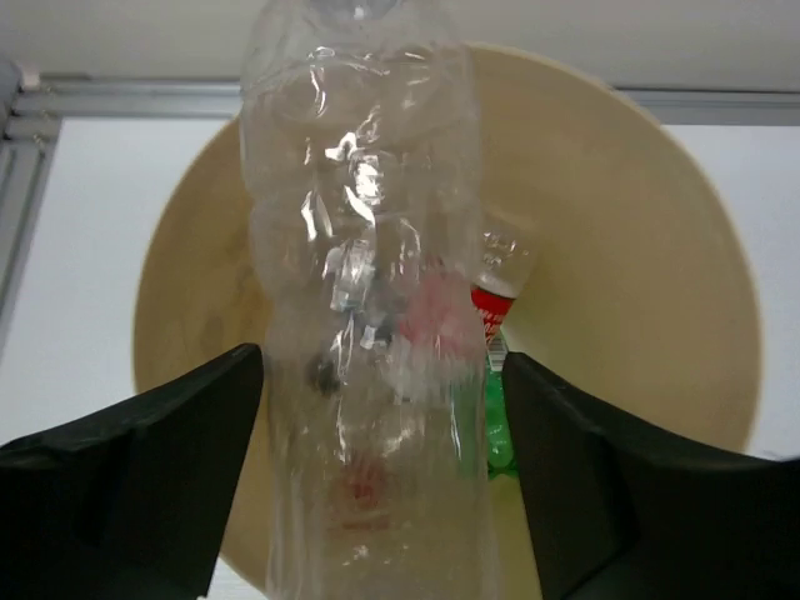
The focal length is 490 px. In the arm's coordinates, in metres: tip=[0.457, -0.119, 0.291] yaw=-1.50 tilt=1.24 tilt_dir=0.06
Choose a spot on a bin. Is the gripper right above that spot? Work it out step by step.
Bin: at (633, 288)
Spot straight below the gripper: (385, 440)
Error right in the picture ≈ 0.122 m
Error up in the picture ≈ 0.056 m
Picture right, in the arm's axes = (cos(yaw), sin(yaw)) = (cos(-1.50), sin(-1.50)) = (0.071, -0.997)
Picture up, in the arm's axes = (-sin(yaw), cos(yaw)) = (0.997, 0.071)
Move = error right × picture right + error up × picture up = 0.122 × (0.071, -0.997) + 0.056 × (0.997, 0.071) = (0.064, -0.118) m
New position = tip + move = (0.457, -0.119) + (0.064, -0.118) = (0.521, -0.237) m
Length of the move = √(0.064² + (-0.118)²) = 0.134 m
Lined up (within 0.02 m)? 0.134 ≥ 0.02, so no
